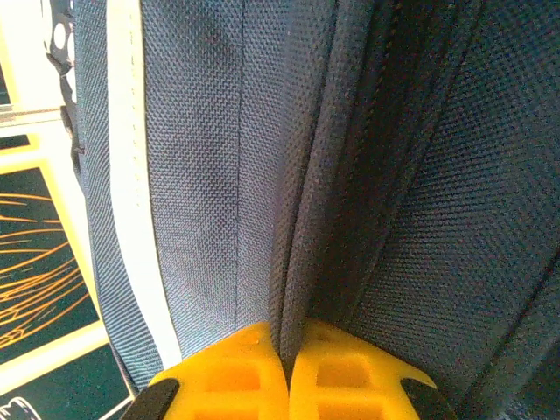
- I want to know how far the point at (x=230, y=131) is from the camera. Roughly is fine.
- I'd say 3in.
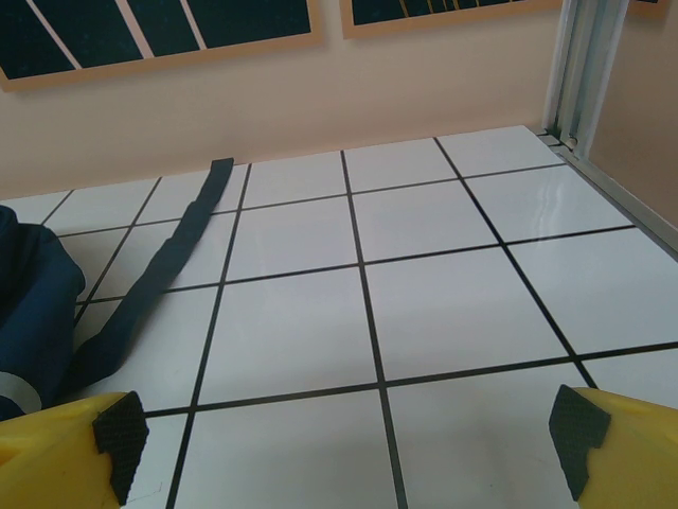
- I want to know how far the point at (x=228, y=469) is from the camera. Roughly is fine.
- I'd say 8in.
